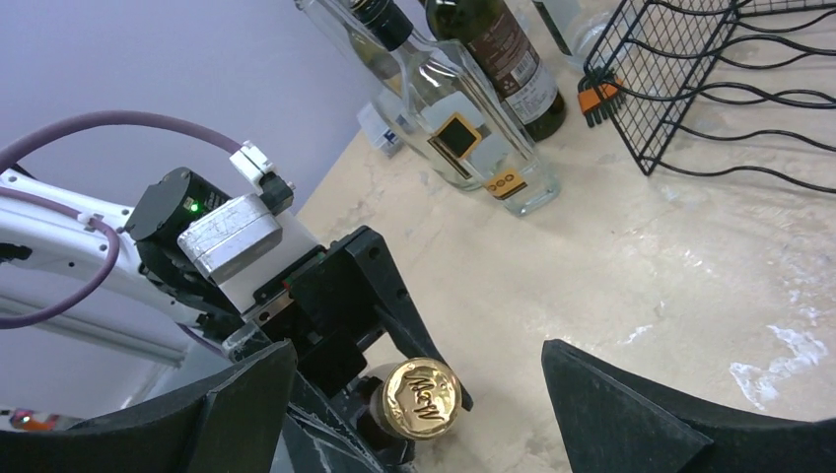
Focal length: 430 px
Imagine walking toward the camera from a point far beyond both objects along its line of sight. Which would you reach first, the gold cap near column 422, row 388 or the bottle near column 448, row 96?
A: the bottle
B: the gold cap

A

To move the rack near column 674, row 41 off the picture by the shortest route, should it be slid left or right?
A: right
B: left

A

